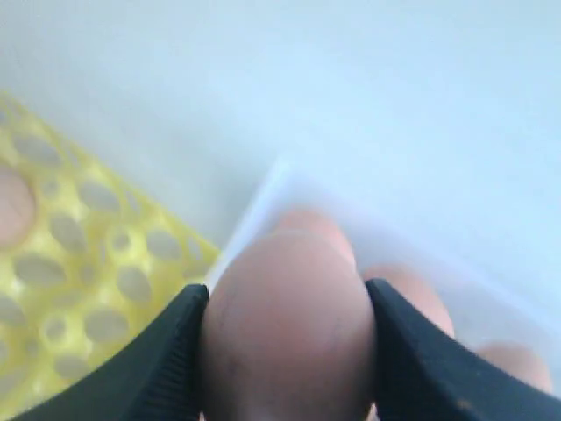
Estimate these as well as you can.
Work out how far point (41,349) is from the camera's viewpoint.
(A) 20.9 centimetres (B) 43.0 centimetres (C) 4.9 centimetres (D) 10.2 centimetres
A
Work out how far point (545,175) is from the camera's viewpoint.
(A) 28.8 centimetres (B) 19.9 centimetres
A
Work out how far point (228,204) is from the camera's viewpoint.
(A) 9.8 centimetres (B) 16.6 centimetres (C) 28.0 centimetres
C
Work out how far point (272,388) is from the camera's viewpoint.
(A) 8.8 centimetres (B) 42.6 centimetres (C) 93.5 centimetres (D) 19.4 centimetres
A
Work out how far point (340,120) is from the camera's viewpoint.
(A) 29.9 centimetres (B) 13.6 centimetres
A
